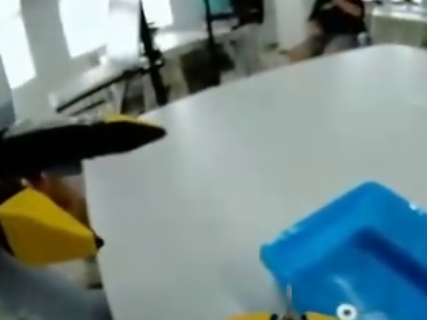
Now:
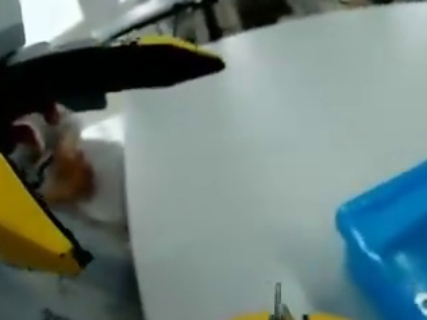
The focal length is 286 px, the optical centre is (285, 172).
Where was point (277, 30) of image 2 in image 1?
[221, 91]
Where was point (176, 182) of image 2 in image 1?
[136, 236]
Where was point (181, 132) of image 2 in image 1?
[137, 193]
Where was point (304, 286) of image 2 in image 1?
[246, 308]
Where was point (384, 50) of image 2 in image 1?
[312, 104]
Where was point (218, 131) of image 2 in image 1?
[168, 190]
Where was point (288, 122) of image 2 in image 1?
[227, 178]
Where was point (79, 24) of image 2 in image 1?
[33, 83]
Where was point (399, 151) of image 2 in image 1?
[321, 195]
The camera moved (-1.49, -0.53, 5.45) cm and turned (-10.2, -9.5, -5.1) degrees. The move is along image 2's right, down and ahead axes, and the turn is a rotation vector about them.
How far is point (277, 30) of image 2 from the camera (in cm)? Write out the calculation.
In image 1: (221, 91)
Lens distortion: too large to triangulate
Depth by eye ≈ 58.8 cm
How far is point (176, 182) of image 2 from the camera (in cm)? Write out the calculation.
In image 1: (136, 236)
Lens distortion: too large to triangulate
Depth by eye ≈ 26.3 cm
